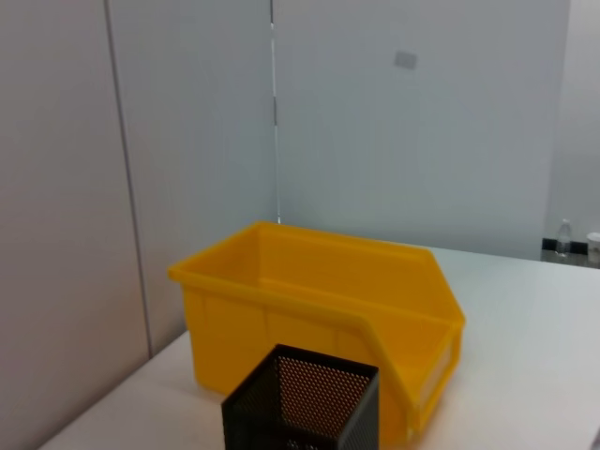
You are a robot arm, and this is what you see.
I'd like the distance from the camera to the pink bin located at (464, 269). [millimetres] can't see any pink bin
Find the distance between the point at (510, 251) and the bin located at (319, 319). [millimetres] 527 millimeters
